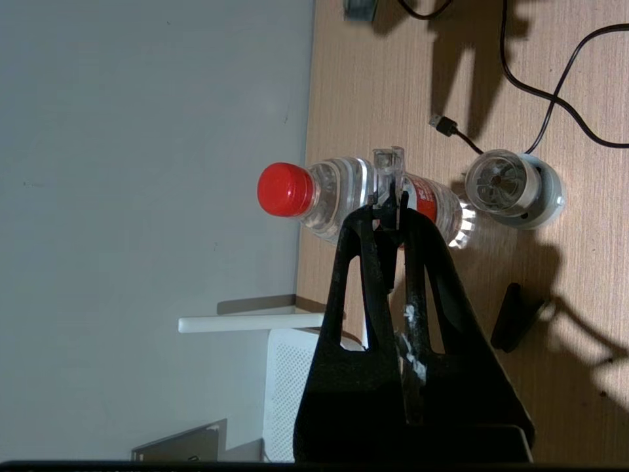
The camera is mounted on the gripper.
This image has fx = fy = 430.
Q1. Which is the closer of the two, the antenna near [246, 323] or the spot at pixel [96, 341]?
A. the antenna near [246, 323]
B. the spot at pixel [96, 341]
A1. B

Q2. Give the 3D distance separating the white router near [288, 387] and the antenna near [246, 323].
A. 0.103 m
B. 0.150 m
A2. A

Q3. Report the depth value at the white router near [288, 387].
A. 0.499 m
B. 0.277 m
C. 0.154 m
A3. A

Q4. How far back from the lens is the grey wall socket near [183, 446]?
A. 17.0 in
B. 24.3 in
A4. A

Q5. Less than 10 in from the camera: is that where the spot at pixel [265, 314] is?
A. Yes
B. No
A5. B

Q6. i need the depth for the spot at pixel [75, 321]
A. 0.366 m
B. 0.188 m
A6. A

